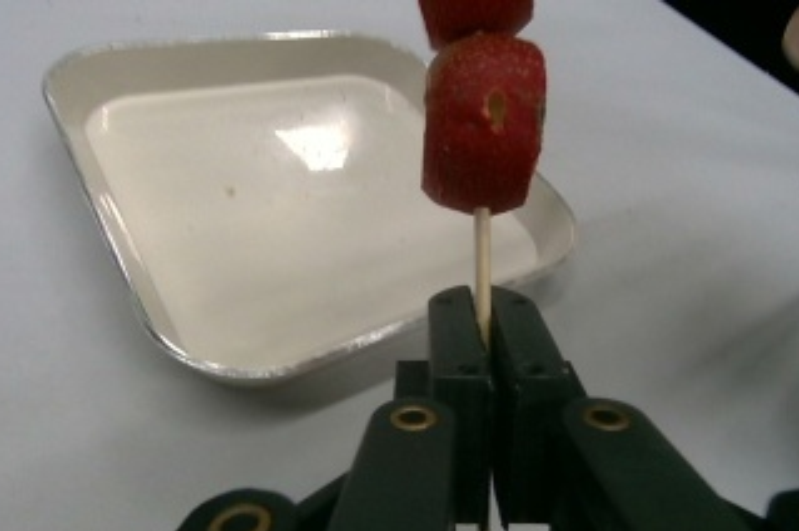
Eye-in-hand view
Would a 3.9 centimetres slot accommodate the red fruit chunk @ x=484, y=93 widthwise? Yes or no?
yes
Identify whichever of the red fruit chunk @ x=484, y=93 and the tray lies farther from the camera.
the tray
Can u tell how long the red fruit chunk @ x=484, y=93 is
2.3 centimetres
